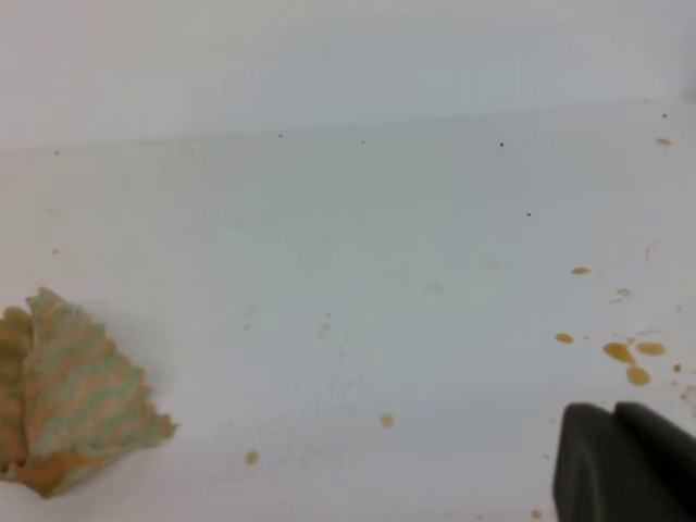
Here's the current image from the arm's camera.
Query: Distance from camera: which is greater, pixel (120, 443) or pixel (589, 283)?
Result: Pixel (589, 283)
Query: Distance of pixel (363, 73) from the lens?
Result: 51.7 centimetres
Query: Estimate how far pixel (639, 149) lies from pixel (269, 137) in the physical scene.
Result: 27.8 centimetres
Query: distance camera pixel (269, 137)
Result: 52.1 centimetres
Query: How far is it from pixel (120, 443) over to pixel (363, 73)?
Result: 33.8 centimetres
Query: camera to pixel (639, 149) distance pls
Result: 48.9 centimetres
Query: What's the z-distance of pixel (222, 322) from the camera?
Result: 37.0 centimetres
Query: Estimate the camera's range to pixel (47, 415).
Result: 30.4 centimetres
